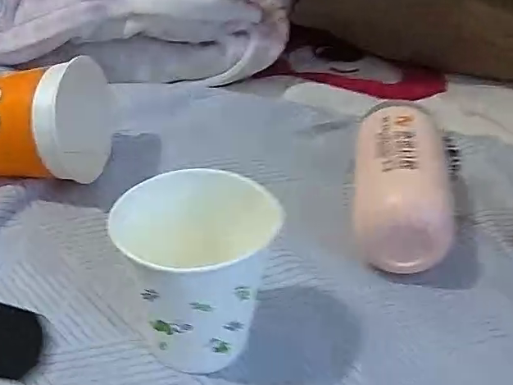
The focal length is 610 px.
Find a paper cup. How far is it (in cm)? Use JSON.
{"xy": [194, 268], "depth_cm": 23.9}
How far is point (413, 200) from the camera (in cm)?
31.3
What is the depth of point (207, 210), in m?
0.27
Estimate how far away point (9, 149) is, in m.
0.36
